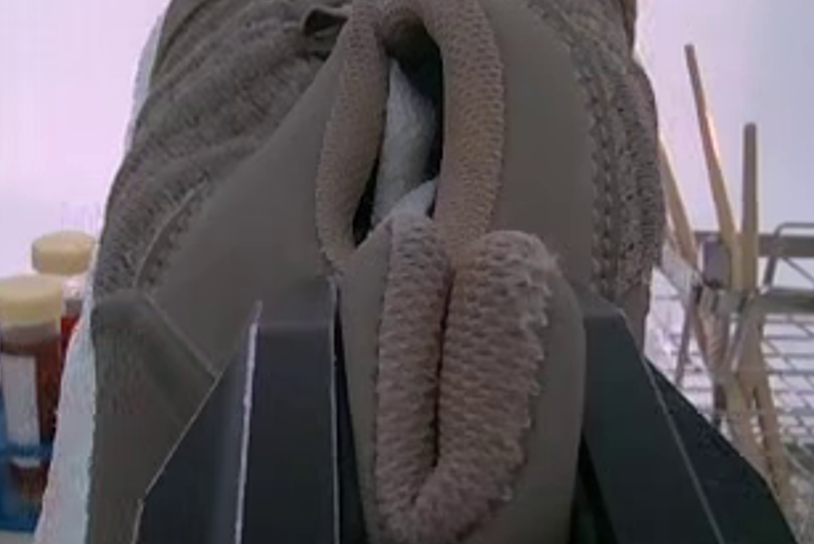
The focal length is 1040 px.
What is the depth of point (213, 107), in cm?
13.7
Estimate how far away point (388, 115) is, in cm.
10.5
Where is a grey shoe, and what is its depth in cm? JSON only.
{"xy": [396, 72], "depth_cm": 10.7}
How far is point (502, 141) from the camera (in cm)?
9.1
